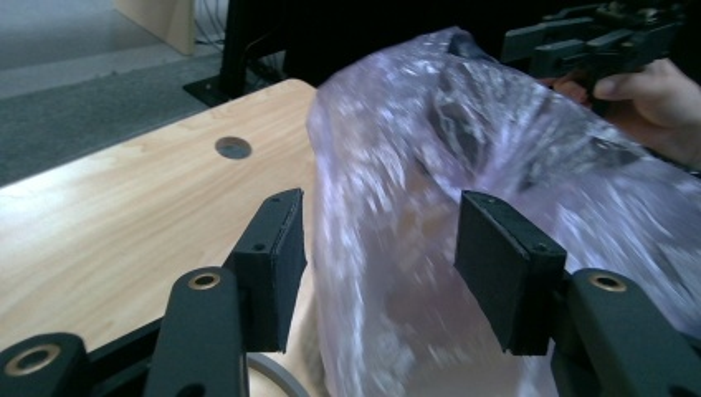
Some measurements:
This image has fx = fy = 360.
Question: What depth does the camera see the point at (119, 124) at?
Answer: 1377 millimeters.

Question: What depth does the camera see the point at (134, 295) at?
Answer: 319 millimeters.

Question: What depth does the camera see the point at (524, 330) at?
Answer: 76 millimeters.

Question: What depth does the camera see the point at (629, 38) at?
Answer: 279 millimeters.

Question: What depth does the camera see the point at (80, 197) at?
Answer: 370 millimeters.

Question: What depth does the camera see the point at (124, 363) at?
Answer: 64 millimeters.

